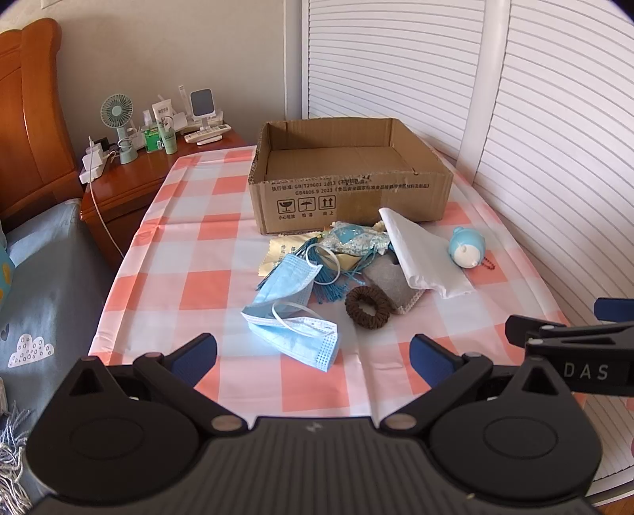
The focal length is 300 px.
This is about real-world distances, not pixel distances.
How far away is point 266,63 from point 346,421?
1.160 metres

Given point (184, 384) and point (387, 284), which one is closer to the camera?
point (184, 384)

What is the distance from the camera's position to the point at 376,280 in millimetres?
300

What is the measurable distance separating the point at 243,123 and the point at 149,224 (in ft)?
2.634

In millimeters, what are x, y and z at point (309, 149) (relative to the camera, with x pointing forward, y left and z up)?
(530, 8, 218)

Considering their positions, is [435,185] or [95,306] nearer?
[435,185]

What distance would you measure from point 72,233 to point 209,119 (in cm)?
53.2

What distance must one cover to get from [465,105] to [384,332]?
1.661ft

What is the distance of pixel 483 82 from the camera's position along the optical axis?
38.7cm

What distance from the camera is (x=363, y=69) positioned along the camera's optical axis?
2.271ft

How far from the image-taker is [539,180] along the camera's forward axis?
14.92 inches

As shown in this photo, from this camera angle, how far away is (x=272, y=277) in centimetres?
28.8

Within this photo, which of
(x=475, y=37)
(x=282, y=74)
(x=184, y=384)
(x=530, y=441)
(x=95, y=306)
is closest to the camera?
(x=530, y=441)

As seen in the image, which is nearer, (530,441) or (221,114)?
(530,441)

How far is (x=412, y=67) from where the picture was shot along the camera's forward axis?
55.0cm

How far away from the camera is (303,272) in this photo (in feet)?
0.904

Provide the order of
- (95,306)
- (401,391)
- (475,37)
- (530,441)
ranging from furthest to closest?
(95,306) > (475,37) > (401,391) > (530,441)

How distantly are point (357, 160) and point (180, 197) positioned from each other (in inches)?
12.15

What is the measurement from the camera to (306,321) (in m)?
0.234

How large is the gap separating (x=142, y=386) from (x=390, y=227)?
271mm

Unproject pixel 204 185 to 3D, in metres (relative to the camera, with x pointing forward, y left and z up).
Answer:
(0.469, 0.187, 0.137)

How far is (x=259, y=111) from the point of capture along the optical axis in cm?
102.8

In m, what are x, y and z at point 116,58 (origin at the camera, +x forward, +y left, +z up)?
(0.609, 0.630, 0.662)
